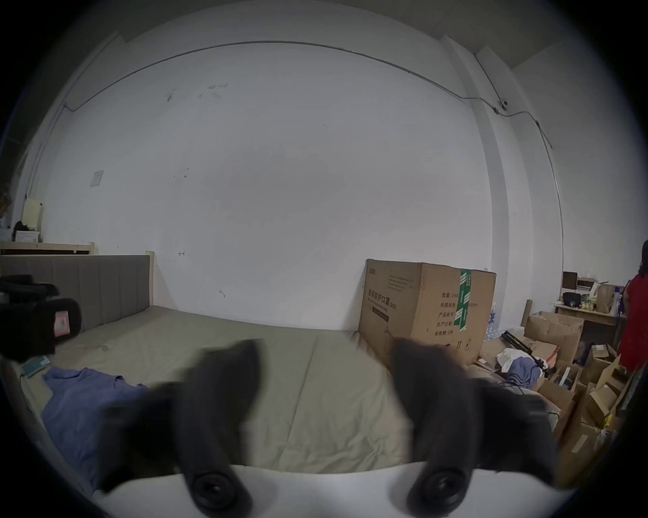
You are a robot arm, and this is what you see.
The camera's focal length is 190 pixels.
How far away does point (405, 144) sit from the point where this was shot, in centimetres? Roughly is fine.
It's roughly 130cm from the lens.

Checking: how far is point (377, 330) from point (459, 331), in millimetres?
Straight line: 424mm.

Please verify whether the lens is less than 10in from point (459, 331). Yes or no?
no

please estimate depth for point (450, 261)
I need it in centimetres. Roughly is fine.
The camera is 140cm from point (450, 261).

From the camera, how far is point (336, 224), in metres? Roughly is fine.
Roughly 1.23m from the viewpoint.

